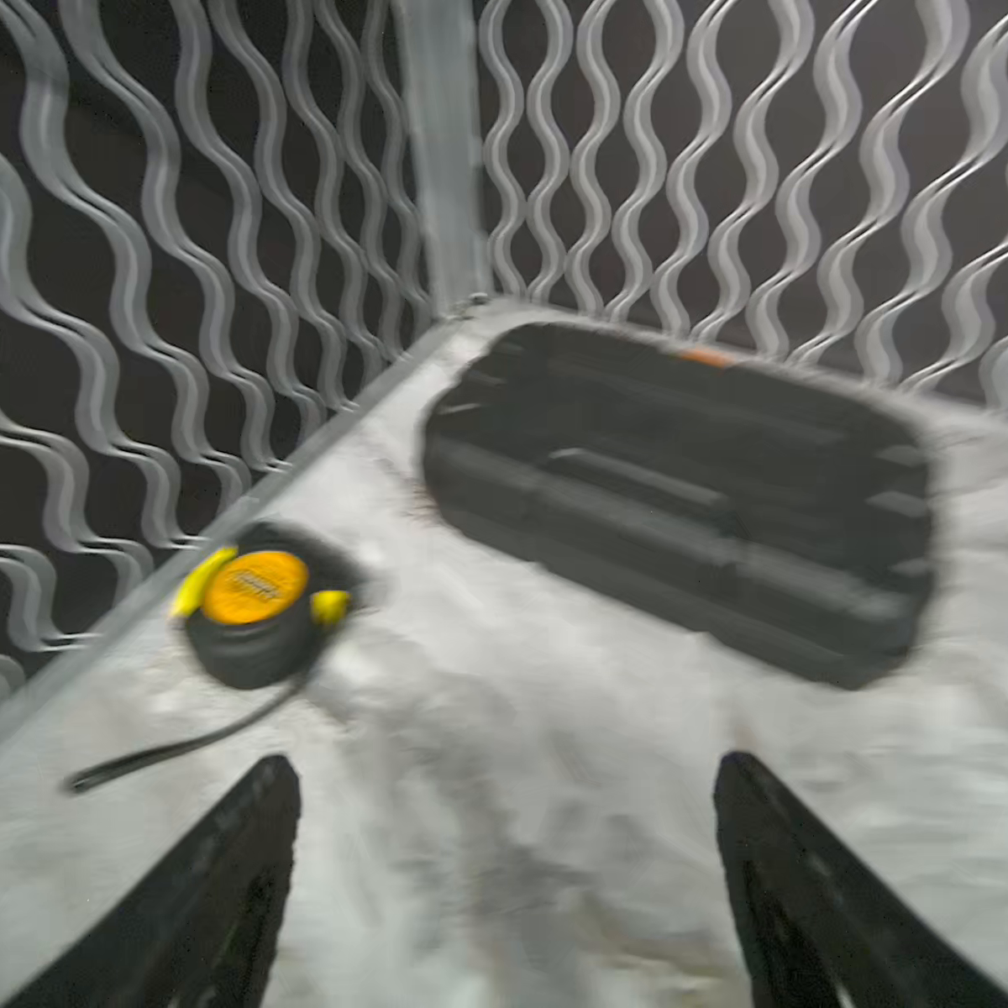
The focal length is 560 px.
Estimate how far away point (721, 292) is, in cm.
47.3
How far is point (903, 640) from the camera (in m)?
0.217
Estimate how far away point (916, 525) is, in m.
0.241
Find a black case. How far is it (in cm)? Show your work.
Pixel: (725, 495)
Edge pixels: (457, 384), (933, 581)
Size in pixels = √((933 - 457)² + (581 - 384)²) = 515 px
True size ≈ 24.0 cm
Distance = focal length · true size / size in pixels = 560 · 24.0 / 515 = 26.1 cm
